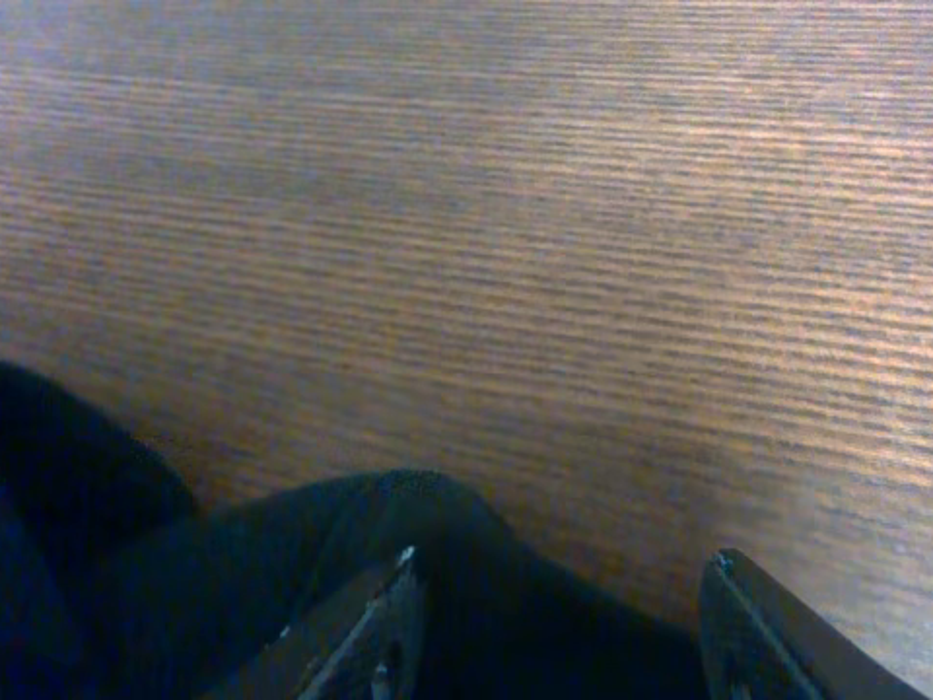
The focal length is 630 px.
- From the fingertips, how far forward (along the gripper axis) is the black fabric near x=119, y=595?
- 0.8 centimeters
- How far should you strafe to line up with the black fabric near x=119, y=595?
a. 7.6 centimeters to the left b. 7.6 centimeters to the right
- a. 7.6 centimeters to the left
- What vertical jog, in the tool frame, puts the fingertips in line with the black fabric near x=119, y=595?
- 1.2 centimeters down
